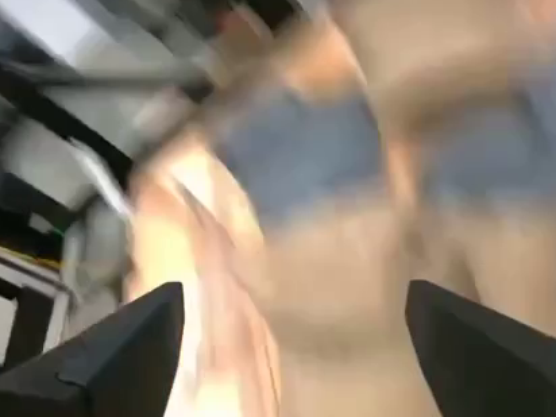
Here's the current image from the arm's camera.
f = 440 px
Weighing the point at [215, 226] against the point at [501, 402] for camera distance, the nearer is the point at [501, 402].
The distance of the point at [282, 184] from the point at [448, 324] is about 0.329 metres.
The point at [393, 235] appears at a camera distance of 0.311 metres.
